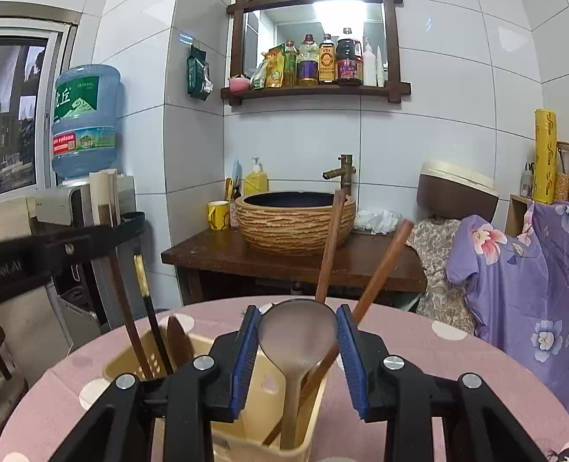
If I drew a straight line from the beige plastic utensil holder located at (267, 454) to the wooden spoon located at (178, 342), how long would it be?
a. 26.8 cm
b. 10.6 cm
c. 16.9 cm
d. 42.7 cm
b
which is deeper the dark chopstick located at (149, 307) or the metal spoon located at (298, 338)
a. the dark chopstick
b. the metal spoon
a
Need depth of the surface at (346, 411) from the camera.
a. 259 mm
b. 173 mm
a
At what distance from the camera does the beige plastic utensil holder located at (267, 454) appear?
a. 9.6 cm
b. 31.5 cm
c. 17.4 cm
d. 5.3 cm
a
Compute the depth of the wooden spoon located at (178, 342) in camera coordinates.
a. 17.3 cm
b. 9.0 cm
a
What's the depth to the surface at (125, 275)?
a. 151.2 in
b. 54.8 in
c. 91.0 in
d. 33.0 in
d
